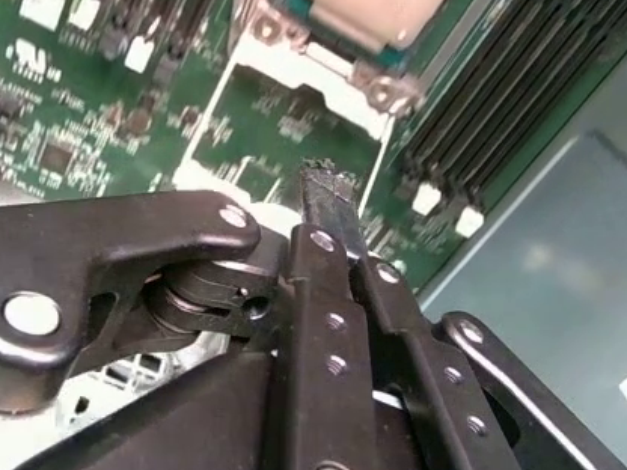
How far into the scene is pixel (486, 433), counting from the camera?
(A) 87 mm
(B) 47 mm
(A)
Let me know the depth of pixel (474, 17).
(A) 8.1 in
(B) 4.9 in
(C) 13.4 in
(A)
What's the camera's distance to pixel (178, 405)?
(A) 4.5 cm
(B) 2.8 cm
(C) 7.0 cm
(C)
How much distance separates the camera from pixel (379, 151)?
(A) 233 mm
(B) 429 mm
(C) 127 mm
(A)
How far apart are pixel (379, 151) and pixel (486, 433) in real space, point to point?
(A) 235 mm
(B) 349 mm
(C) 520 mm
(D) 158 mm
(D)
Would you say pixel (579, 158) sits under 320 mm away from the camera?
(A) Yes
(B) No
(A)
